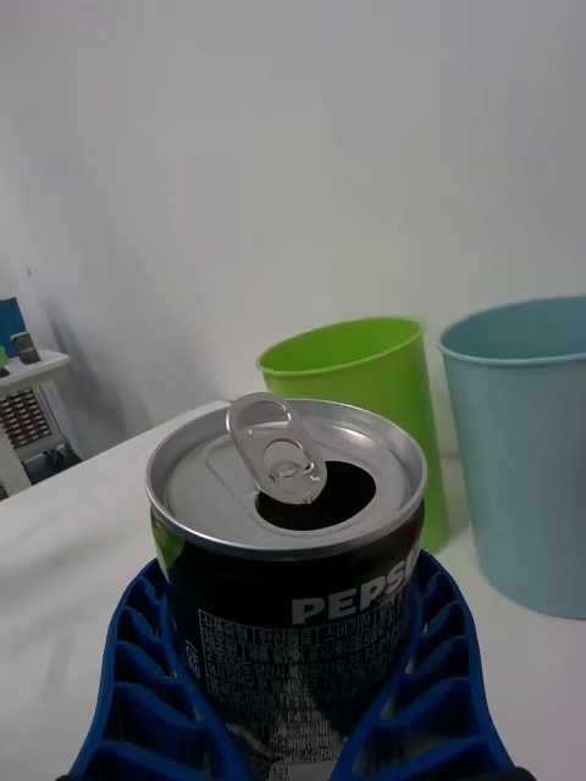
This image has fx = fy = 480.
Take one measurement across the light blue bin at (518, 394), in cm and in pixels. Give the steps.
Physical span: about 25.7 cm
Opposite edges: (512, 304), (512, 598)
Span in pixels = 598 - 304 = 294 px
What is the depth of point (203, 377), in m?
1.146
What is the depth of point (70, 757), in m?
0.370
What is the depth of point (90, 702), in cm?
41.1
